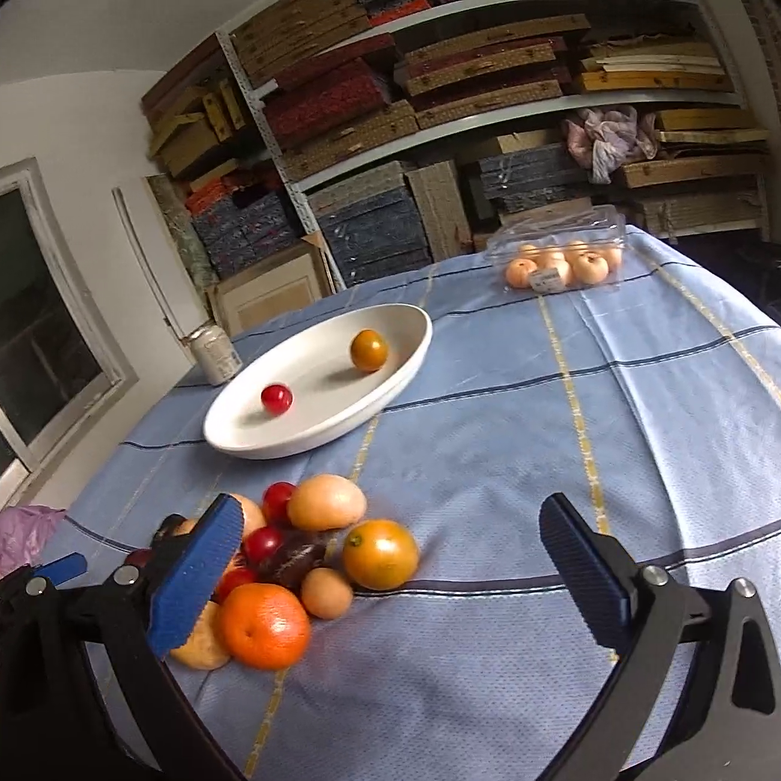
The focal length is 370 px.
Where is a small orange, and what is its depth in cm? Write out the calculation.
Pixel: (367, 351)
Endpoints: (354, 365), (382, 337)
Span in the image = sqrt((382 - 354)**2 + (365 - 337)**2) = 40 px
Actual span ~ 3.9 cm
Distance = focal length * actual span / span in the image = 370 * 3.9 / 40 = 36.1 cm
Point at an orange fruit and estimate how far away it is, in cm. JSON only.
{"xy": [264, 625], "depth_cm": 14.2}
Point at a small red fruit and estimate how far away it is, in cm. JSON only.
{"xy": [277, 494], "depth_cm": 23.6}
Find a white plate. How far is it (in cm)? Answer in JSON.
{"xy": [334, 397], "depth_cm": 36.0}
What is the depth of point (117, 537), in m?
0.31
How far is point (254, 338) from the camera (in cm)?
71.1
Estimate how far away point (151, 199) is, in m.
1.30
